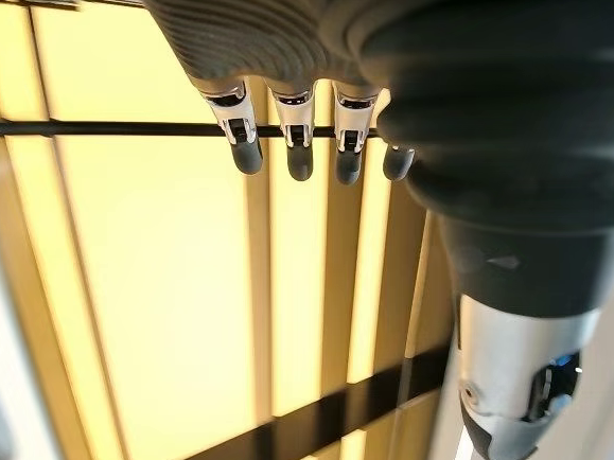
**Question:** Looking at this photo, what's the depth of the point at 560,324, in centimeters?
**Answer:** ~6.6 centimeters

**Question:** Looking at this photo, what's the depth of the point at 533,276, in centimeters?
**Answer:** ~6.3 centimeters

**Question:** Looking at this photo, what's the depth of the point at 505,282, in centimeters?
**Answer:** ~6.6 centimeters

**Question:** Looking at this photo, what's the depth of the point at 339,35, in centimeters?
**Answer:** ~6.7 centimeters

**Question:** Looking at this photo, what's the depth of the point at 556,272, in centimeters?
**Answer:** ~6.1 centimeters

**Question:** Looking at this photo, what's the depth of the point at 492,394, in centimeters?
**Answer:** ~8.2 centimeters

